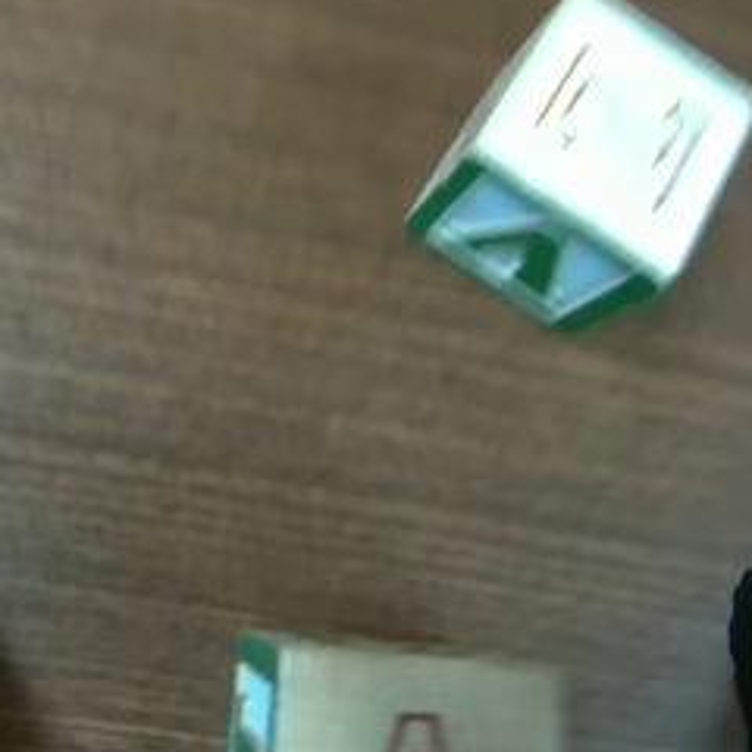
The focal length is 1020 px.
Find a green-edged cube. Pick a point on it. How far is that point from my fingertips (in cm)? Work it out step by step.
Where the fingertips would meet: pixel (267, 604), depth ≈ 9.5 cm
Green-edged cube: pixel (571, 192), depth ≈ 12.8 cm
Ahead = object depth − fingertip depth = 12.8 − 9.5 = 3.3 cm
Right of the fingertips ≈ 3.8 cm
Down from the fingertips ≈ -4.0 cm
Straight-line distance = √(ahead² + right² + down²) = √(3.3² + 3.8² + (-4.0)²) = 6.4 cm
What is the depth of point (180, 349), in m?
0.14
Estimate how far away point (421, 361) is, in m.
0.15
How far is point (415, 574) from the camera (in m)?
0.14
